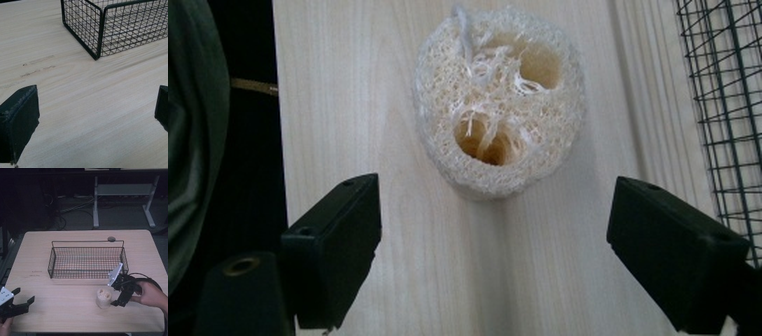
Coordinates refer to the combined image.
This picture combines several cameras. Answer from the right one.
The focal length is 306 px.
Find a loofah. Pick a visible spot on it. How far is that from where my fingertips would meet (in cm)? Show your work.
Where the fingertips would meet: at (488, 185), depth: about 11.2 cm
Loofah: at (497, 108), depth: about 10.0 cm
Ahead = object depth - fingertip depth = 10.0 - 11.2 = -1.2 cm
Right of the fingertips: about 0.2 cm
Down from the fingertips: about -2.6 cm
Total distance = sqrt(ahead^2 + right^2 + down^2) = sqrt((-1.2)^2 + 0.2^2 + (-2.6)^2) = 2.9 cm
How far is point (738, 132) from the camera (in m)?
0.173
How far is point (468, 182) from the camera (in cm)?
10.1
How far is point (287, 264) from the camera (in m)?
0.063
